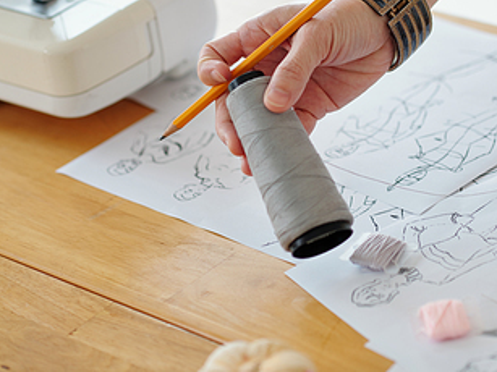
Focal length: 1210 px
Taking depth into account, the yellow pencil at pixel [267, 47] and the beaded bracelet at pixel [395, 7] are 10.7 cm apart.
The beaded bracelet lies at roughly 82.7 cm from the camera.
The surface at [54, 46] and the spool of gray thread at pixel [288, 172] differ in depth, and the closer of them is the spool of gray thread at pixel [288, 172].
Of the surface at [407, 88] and the yellow pencil at pixel [267, 47], the one farther from the camera is the surface at [407, 88].
Along the camera's viewing axis, the surface at [439, 133] is 86.8 cm out.
From where the picture was taken, the surface at [5, 16] is about 90.2 cm away.
As the crow flies, the surface at [5, 16] to the spool of gray thread at pixel [288, 172] is 32.7 cm.
